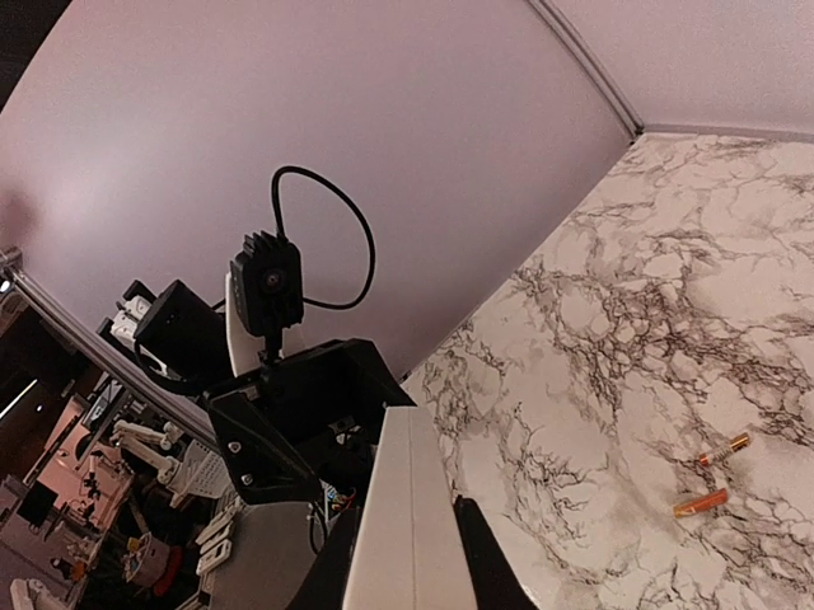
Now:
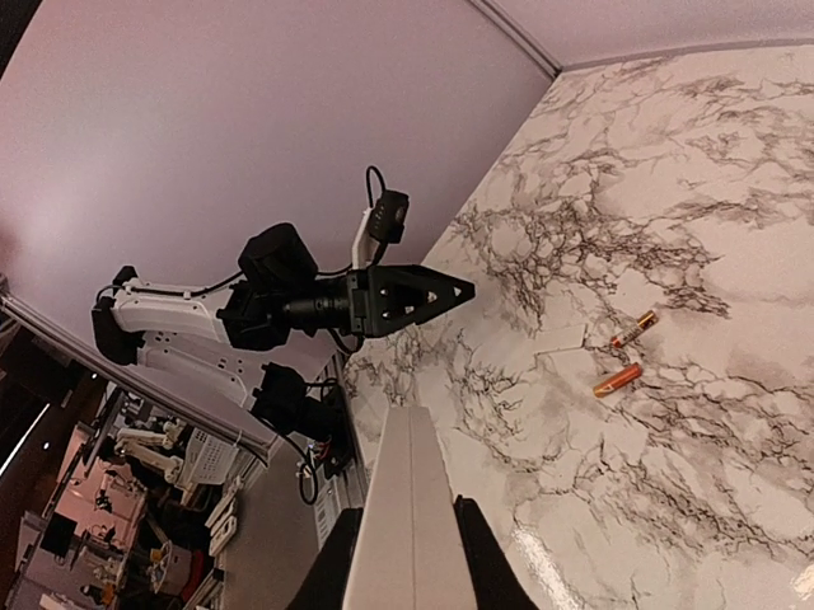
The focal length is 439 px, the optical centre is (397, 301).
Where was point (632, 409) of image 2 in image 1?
[712, 538]
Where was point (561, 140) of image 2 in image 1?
[646, 209]
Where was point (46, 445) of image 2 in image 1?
[39, 407]
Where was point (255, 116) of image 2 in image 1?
[317, 125]
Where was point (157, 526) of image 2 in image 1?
[138, 512]
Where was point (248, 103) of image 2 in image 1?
[312, 110]
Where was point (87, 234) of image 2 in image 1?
[114, 223]
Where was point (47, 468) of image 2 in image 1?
[36, 430]
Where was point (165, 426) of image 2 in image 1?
[166, 426]
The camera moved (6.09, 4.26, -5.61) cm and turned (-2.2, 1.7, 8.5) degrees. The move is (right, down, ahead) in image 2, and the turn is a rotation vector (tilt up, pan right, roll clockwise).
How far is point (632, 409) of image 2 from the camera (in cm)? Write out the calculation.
In image 1: (712, 538)
Lens distortion: too large to triangulate
Depth ≈ 29.2 cm
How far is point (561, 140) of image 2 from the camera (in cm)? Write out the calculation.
In image 1: (646, 209)
Lens distortion: too large to triangulate
Depth ≈ 58.5 cm
